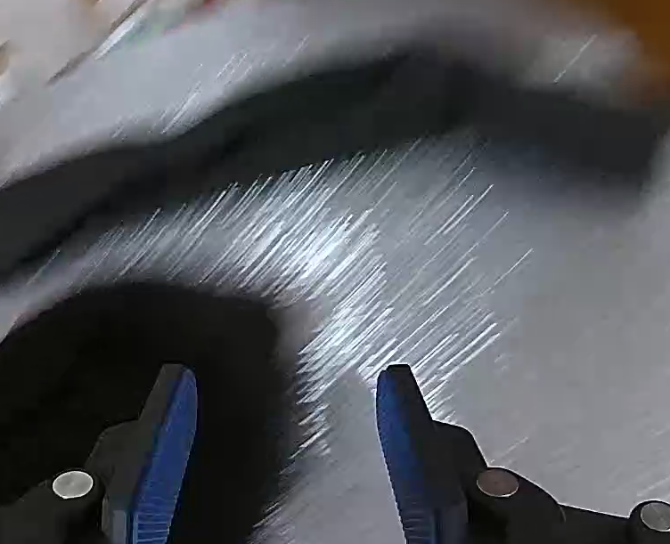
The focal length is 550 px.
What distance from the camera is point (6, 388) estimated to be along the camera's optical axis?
252 mm

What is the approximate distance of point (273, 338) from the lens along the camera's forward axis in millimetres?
233

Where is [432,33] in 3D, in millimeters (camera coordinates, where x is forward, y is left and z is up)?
(387, -77, 180)

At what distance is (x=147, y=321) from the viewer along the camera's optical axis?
26.2 cm

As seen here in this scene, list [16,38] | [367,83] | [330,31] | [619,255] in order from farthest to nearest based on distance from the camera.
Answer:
[16,38] > [330,31] > [367,83] > [619,255]

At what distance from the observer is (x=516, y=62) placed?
0.324 metres

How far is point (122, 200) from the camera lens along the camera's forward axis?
1.076ft

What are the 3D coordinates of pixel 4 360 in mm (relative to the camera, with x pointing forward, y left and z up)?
(269, 186, -53)

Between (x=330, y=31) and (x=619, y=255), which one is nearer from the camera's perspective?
(x=619, y=255)

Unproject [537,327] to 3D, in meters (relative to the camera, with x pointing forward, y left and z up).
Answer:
(0.196, -0.076, -0.021)

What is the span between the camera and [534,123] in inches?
10.76

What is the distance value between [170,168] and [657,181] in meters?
0.275

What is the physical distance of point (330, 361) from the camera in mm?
217

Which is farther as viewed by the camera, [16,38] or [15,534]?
[16,38]

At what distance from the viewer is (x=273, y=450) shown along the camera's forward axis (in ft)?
0.640

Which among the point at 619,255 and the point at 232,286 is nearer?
the point at 619,255

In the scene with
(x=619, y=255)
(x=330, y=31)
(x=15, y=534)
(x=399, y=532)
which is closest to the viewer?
(x=15, y=534)

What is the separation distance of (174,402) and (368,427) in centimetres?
10.4

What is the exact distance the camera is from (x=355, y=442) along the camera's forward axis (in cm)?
18.9

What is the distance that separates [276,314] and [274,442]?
0.063 m

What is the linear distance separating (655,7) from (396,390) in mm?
1136

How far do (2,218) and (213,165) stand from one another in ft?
0.583

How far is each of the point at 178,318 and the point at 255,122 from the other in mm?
137
